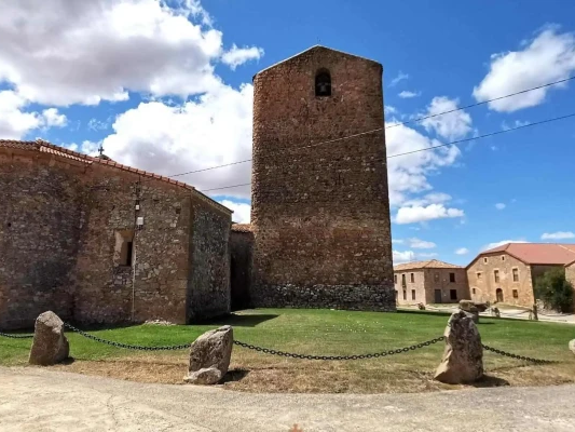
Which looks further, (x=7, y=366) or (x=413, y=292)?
(x=413, y=292)

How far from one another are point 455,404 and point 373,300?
46.7 feet

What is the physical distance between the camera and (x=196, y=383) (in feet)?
23.4

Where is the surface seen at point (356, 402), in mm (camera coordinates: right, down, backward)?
(945, 2572, -6178)

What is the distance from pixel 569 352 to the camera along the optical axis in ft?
34.8

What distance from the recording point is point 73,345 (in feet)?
32.9

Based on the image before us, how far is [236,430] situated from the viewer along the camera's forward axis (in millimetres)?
4833

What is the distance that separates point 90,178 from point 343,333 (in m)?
9.74

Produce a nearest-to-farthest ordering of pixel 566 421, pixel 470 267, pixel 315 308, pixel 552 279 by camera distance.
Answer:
pixel 566 421 < pixel 315 308 < pixel 552 279 < pixel 470 267

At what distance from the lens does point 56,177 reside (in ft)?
45.6

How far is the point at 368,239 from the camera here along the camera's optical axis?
817 inches

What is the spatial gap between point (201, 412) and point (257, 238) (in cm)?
1603

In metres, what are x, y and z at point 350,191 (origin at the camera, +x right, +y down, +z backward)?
(2.92, -1.15, -21.03)

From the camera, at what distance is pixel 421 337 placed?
11.8 m

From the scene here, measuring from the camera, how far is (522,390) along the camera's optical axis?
24.0 feet

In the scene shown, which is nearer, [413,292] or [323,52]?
[323,52]

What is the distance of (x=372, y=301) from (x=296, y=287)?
11.5 feet

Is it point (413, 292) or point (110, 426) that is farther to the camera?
point (413, 292)

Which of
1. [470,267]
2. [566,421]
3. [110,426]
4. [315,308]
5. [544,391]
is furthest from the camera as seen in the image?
[470,267]

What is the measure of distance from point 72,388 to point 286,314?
10.8 m

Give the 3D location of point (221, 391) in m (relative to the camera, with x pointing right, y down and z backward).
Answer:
(-1.01, 2.68, -6.67)

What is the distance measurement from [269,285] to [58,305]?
9890mm

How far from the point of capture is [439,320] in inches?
690
